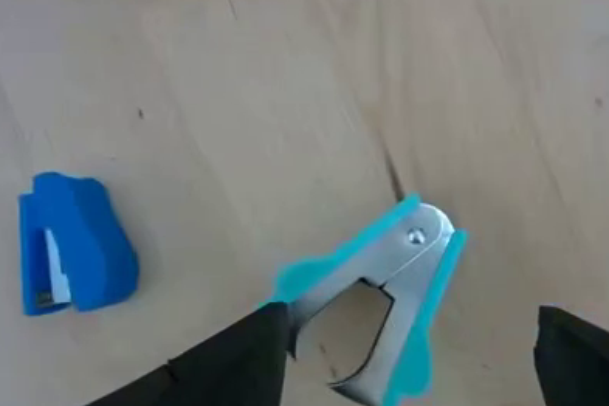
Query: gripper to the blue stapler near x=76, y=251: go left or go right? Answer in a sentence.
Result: Compared with the jaws, the blue stapler near x=76, y=251 is off to the left.
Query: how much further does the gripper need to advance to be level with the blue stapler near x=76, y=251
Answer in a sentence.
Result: The remaining forward travel before the fingers are even with the blue stapler near x=76, y=251 is 0.030 metres.
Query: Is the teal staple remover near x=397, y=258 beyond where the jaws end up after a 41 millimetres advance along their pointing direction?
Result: No.
